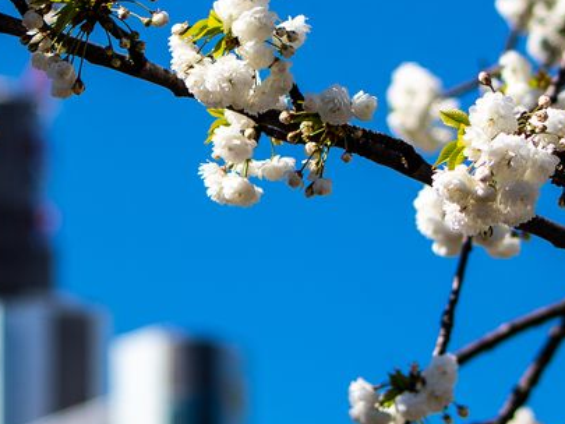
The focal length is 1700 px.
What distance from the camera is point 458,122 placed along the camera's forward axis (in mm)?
2721

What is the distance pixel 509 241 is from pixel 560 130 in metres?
1.48

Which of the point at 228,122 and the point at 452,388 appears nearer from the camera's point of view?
the point at 228,122

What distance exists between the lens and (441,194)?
8.69 ft

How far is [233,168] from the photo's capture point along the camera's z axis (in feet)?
9.60

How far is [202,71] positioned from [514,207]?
1.74 feet

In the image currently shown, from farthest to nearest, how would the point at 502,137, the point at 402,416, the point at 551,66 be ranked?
1. the point at 551,66
2. the point at 402,416
3. the point at 502,137

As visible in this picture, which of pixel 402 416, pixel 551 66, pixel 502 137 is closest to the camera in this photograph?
pixel 502 137

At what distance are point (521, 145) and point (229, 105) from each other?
0.46 meters

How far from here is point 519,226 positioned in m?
2.70

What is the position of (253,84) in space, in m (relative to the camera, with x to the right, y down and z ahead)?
(-0.05, -0.20, 2.70)

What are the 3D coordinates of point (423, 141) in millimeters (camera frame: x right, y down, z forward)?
(473, -237, 5738)

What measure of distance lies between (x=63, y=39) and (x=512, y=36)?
3270mm

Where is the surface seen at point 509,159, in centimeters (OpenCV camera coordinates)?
(34, -8, 260)

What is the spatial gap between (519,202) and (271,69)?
45 centimetres

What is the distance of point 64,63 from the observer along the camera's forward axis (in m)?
2.65

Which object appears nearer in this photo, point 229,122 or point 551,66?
point 229,122

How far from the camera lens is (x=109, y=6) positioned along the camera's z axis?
2705mm

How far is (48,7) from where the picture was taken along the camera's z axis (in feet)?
8.88

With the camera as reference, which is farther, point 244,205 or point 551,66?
point 551,66

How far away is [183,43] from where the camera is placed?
9.09 feet

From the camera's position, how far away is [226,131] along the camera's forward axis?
283cm

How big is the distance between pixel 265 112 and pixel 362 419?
924 mm
